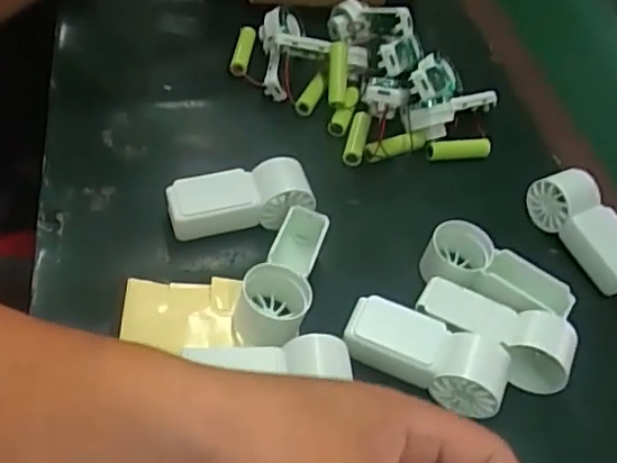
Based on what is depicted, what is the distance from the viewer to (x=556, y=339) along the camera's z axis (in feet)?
1.280

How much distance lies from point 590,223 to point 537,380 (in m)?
0.137

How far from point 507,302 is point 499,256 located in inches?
1.27

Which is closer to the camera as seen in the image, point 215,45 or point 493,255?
point 493,255

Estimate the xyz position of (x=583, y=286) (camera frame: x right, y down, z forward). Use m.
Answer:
(0.193, 0.038, 0.473)

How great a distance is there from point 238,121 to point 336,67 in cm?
9.1

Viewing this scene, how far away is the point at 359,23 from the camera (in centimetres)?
57.4

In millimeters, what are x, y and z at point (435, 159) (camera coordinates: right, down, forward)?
(99, -57, 521)

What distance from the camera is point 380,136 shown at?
508 mm

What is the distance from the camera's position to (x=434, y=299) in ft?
1.340

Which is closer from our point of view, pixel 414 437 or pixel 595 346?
pixel 414 437

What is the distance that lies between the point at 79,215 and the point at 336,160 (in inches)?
7.59

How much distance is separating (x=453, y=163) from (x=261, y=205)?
0.591ft

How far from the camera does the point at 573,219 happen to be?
474 millimetres

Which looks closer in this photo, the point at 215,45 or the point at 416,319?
the point at 416,319

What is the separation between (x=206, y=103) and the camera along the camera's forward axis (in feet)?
1.782

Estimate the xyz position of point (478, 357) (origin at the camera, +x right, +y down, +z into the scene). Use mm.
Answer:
(93, 69, 368)

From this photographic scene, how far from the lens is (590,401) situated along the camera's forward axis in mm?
425

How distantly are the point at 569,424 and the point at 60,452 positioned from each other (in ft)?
1.002

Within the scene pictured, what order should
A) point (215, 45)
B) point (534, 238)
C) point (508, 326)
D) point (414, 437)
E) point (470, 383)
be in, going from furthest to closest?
point (215, 45), point (534, 238), point (508, 326), point (470, 383), point (414, 437)

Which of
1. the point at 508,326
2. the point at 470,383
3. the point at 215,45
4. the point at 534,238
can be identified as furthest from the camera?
the point at 215,45

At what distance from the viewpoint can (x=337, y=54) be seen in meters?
0.531

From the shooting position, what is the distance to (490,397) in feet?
1.193
